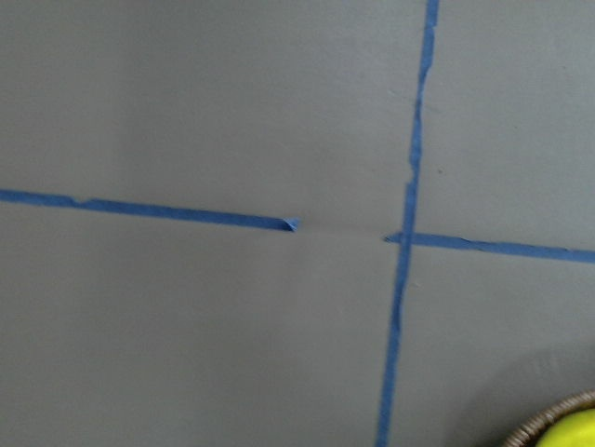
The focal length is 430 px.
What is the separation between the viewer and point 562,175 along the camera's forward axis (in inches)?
13.99

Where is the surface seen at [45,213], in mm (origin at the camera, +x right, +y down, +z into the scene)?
(-203, -7, 344)

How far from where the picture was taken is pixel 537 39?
35.9 cm

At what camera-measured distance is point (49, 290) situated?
1.122ft

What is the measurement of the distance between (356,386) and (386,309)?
0.215ft

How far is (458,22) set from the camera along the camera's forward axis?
0.358 metres

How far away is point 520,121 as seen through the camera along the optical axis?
0.356 meters

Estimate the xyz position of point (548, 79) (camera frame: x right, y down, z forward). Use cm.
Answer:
(20.9, -11.9, 35.8)

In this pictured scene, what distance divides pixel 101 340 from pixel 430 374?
0.868ft

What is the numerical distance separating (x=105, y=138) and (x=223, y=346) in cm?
19.3

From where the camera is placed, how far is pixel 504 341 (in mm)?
349

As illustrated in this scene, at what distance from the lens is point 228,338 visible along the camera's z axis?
1.129 feet

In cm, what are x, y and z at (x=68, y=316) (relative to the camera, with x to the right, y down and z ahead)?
(-18.3, 7.5, 34.2)

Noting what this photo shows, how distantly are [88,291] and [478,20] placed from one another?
0.388 m

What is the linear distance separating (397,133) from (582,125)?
0.511 ft

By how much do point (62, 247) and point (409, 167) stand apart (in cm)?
28.7

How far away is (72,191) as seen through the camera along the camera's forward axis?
345 mm

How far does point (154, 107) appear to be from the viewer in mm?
349
